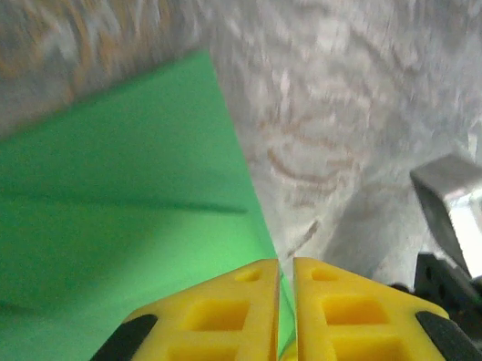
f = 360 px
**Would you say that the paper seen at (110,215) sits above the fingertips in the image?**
yes

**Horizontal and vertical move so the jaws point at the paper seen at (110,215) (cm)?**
left 4.8 cm / up 1.1 cm

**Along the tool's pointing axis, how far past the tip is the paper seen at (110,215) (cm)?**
1.1 cm

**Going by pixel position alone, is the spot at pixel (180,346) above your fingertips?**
no

